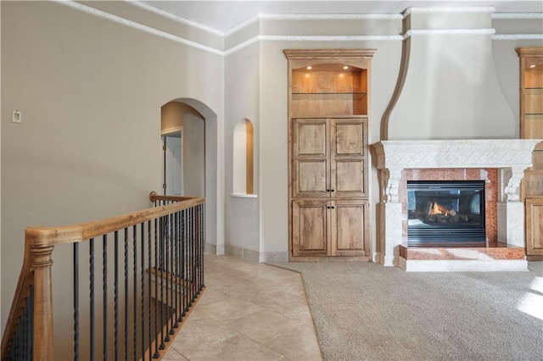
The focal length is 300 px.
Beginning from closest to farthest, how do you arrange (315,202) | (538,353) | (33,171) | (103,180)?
(538,353)
(33,171)
(103,180)
(315,202)

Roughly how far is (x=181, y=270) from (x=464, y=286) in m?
2.95

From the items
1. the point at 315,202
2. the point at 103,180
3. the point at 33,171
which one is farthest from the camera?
the point at 315,202

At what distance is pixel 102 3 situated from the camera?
3.63 metres

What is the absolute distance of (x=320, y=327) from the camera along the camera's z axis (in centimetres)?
237

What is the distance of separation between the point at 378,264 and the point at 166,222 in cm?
296

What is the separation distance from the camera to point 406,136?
416 cm

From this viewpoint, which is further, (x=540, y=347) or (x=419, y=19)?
(x=419, y=19)

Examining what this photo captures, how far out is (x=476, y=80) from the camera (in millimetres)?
4121

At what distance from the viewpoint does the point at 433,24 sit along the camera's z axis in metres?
4.15

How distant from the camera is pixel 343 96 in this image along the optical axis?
15.4 feet

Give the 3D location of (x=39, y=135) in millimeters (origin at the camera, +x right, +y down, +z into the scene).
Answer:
(-2381, -466, 3127)

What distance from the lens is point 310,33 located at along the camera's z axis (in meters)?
4.34

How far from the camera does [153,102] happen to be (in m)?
4.15

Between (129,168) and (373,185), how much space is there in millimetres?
3322

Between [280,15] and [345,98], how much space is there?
1526mm

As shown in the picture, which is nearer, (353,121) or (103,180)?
(103,180)

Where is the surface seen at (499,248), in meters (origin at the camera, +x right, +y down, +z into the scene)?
(2.89, 0.87, 3.86)

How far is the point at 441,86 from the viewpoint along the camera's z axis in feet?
13.6

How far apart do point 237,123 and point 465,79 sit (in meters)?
3.24

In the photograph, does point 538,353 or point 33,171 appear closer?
point 538,353

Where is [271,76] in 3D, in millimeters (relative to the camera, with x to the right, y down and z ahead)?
(6, -1487, 4359)

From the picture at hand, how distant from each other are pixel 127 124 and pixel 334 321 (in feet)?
10.9
